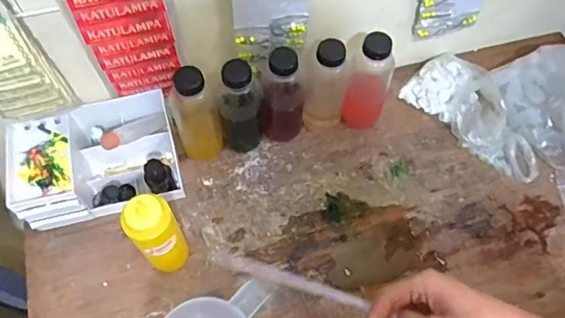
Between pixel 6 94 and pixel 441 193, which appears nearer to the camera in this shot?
pixel 6 94

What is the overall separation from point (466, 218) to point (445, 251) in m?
0.068

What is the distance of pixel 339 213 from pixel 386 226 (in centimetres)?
7.6

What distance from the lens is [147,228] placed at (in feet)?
1.922

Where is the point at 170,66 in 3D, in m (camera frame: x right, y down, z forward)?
(-0.156, -0.129, 0.695)

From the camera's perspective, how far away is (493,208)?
79.8 centimetres

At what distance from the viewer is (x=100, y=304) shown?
71.9 cm

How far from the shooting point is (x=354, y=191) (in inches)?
31.73

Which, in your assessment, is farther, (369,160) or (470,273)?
(369,160)

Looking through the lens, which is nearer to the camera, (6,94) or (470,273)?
(6,94)

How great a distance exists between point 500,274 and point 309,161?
1.117ft

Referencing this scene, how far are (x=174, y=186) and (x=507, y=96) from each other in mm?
571

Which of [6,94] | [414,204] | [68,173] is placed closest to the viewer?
[6,94]

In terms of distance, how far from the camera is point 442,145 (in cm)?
84.8

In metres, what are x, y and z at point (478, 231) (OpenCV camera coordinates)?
(0.307, 0.113, 0.784)

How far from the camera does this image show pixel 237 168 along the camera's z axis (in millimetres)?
821

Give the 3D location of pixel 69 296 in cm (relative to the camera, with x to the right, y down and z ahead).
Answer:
(-30.8, 19.8, 72.2)

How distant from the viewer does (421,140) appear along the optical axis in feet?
2.799

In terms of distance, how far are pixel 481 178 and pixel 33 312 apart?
71.1 cm

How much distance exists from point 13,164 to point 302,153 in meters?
0.435

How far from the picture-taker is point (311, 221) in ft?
2.549

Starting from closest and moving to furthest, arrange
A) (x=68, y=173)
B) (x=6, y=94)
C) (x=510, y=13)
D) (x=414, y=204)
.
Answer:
1. (x=6, y=94)
2. (x=68, y=173)
3. (x=414, y=204)
4. (x=510, y=13)

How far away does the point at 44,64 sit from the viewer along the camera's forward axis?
0.624m
